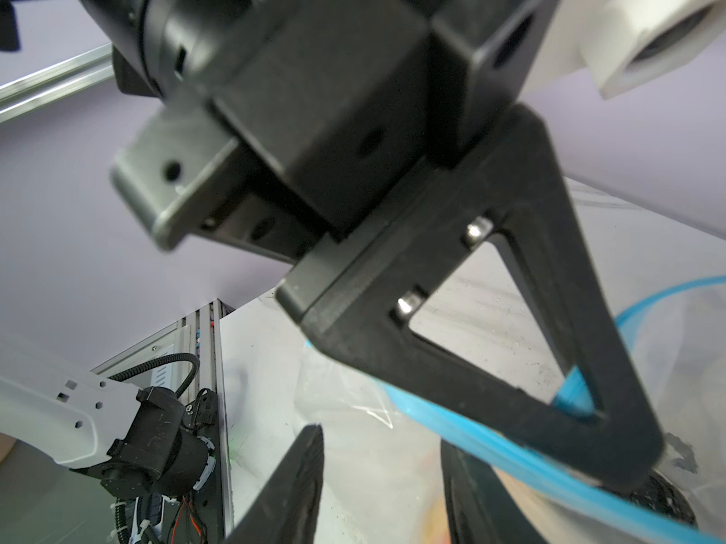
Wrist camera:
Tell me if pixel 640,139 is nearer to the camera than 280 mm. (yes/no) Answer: No
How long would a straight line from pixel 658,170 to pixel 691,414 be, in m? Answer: Best guess: 0.35 m.
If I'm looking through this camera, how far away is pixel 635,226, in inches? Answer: The depth is 17 in.
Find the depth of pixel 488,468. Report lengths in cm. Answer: I'd estimate 7 cm.
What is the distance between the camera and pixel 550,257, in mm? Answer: About 64 mm.
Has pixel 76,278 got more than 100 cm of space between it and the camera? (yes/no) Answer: No
